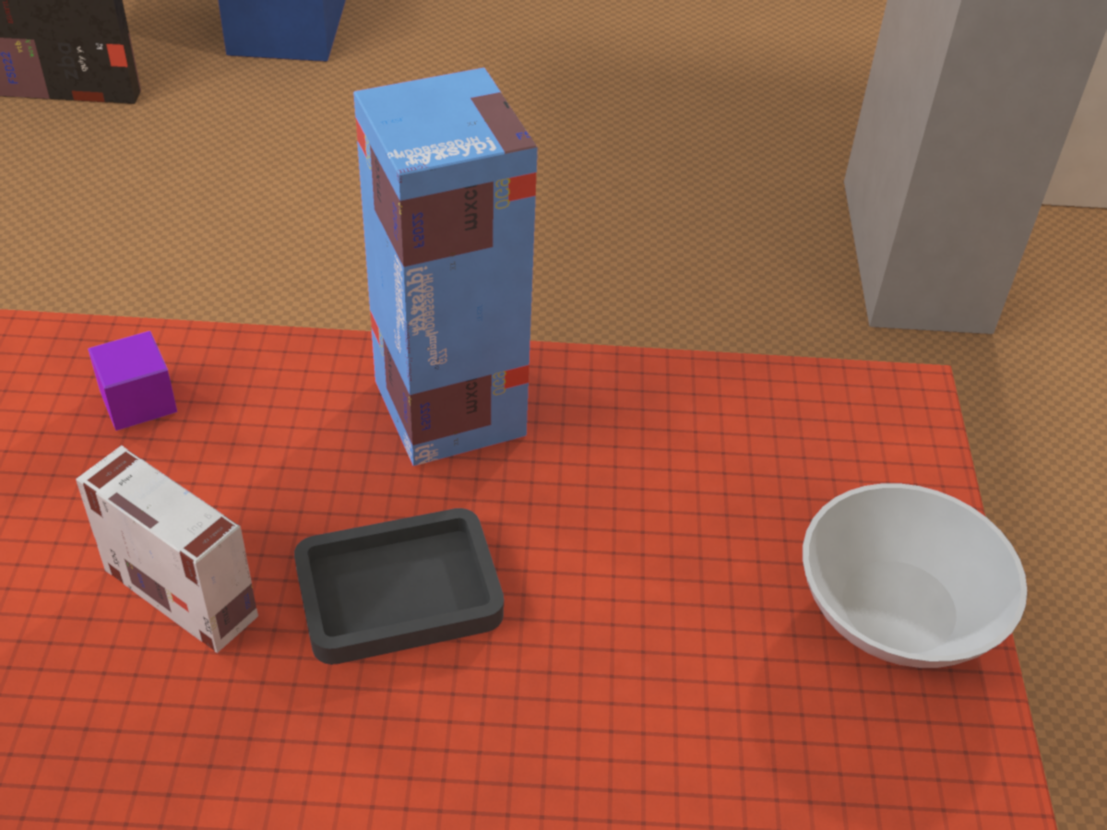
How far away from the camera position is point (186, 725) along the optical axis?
0.661 metres

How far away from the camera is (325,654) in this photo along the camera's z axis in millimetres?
682

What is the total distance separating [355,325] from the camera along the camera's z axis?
6.369 feet

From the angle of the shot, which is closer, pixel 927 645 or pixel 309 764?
pixel 309 764

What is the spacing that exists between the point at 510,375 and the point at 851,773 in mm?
277

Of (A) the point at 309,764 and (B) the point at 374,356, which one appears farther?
(B) the point at 374,356

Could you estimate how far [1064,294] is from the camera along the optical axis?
2052mm

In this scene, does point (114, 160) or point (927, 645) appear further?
point (114, 160)

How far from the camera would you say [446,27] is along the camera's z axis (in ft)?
8.241

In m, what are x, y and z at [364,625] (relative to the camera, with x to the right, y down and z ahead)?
(-0.097, 0.109, 0.702)

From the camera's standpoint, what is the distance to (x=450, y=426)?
2.529 feet

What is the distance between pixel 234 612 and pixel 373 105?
0.863 feet

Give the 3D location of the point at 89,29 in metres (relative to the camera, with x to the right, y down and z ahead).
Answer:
(-0.750, -0.623, 2.195)

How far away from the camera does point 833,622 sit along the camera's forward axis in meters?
0.680

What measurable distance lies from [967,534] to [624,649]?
19.6 cm

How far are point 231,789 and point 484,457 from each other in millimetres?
241

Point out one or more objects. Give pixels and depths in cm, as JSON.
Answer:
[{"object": "box", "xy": [448, 259], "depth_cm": 68.3}]

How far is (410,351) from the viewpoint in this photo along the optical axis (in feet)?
2.355
